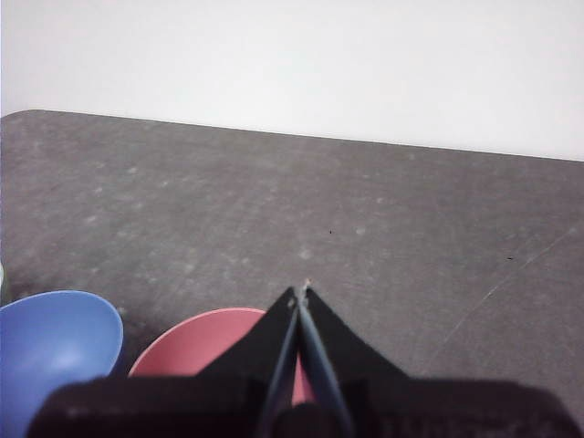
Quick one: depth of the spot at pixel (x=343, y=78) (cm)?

Looks like 73.1cm.

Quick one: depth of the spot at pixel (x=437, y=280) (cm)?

Looks like 48.0cm.

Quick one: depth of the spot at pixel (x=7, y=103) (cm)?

Looks like 94.9cm.

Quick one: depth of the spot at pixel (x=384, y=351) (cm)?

Looks like 40.6cm.

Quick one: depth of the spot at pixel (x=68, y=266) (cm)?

Looks like 51.3cm.

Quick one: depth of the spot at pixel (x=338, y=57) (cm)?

Looks like 71.6cm.

